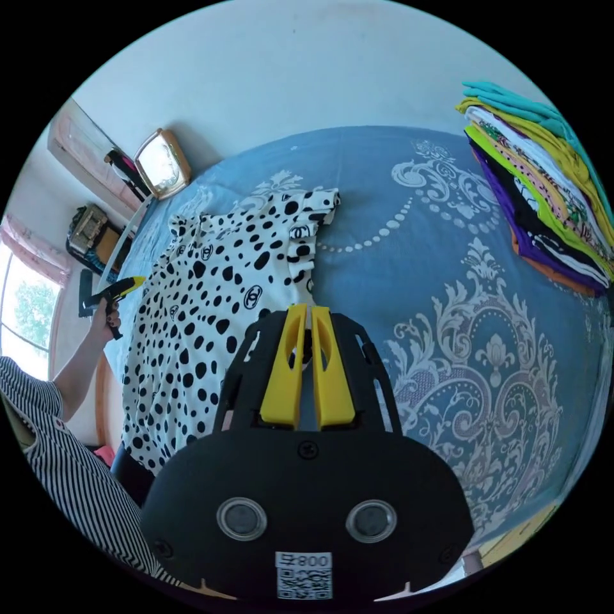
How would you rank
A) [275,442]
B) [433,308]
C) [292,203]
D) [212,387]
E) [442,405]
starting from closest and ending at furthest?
[275,442]
[442,405]
[433,308]
[212,387]
[292,203]

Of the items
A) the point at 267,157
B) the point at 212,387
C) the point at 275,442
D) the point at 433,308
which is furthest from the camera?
the point at 267,157

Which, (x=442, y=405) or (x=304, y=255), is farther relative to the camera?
(x=304, y=255)

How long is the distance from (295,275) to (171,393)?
36.1 cm

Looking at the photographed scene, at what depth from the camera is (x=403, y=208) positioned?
268mm

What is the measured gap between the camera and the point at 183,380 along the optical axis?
292 mm

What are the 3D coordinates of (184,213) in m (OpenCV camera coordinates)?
(-0.521, -0.413, 0.569)

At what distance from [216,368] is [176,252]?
0.428m

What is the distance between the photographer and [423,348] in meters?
0.195

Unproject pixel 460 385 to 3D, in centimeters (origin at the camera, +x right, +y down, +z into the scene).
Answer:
(18.7, 9.1, 16.4)

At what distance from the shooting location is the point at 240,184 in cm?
47.3

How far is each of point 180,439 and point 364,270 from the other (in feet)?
1.507

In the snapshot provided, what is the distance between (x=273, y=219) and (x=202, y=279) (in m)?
0.212

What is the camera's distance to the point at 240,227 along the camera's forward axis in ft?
1.225

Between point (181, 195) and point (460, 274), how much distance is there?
1.181 meters

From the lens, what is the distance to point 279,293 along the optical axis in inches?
10.72

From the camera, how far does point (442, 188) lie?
254 millimetres

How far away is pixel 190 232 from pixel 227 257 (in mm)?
267

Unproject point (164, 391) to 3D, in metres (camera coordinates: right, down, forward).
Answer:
(-0.331, 0.177, 0.302)

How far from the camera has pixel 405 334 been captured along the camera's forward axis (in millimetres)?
209

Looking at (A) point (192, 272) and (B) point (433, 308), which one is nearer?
(B) point (433, 308)

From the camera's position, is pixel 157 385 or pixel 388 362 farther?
pixel 157 385

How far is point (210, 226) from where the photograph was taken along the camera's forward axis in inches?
17.39
